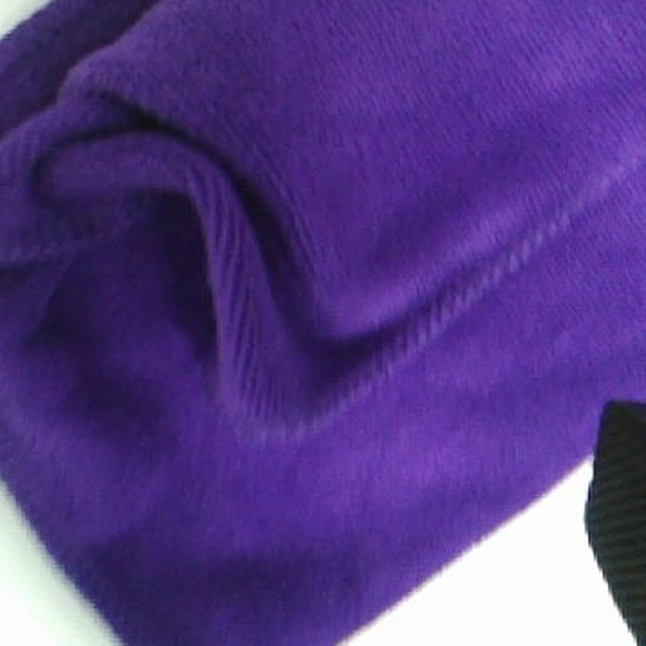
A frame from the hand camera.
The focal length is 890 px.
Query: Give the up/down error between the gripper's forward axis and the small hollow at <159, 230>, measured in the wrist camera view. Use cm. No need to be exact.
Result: Up by 1cm
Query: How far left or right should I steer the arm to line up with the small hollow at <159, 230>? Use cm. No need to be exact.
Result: Left by 2cm
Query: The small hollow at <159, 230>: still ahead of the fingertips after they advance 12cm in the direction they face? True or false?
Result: False
